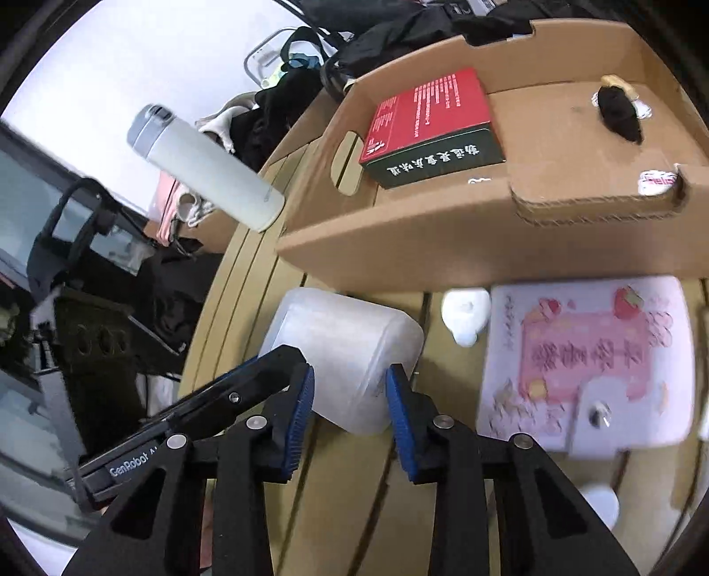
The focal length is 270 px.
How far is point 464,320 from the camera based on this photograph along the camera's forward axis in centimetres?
12.4

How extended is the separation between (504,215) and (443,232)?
0.03 metres

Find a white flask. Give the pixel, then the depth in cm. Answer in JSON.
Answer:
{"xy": [204, 164], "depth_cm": 24.6}

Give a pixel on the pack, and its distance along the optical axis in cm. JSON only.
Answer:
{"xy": [350, 350], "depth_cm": 12.7}

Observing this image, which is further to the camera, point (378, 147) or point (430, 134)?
point (378, 147)

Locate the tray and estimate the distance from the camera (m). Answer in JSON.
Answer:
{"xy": [443, 239], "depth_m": 0.098}

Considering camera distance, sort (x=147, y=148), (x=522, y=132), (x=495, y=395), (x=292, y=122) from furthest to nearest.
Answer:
(x=292, y=122), (x=147, y=148), (x=522, y=132), (x=495, y=395)

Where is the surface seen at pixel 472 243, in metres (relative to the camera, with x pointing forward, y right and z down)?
(0.095, 0.046, -0.021)

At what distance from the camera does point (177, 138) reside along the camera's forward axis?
21.2 cm

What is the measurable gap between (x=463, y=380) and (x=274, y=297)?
0.19m

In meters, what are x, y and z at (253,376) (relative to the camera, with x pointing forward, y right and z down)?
(0.114, -0.043, 0.034)

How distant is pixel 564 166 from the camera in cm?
11.6

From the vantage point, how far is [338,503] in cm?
13.1

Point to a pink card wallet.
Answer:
[590, 359]

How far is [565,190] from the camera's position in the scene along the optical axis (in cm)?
6.2

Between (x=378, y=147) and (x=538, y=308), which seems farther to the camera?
(x=378, y=147)

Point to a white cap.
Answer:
(598,505)

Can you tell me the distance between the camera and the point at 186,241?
0.93 m

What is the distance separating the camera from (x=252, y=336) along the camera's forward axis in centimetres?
25.4

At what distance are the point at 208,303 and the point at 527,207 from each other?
409 millimetres

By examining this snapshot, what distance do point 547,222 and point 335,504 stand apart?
17.8 centimetres

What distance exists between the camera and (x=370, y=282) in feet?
0.52
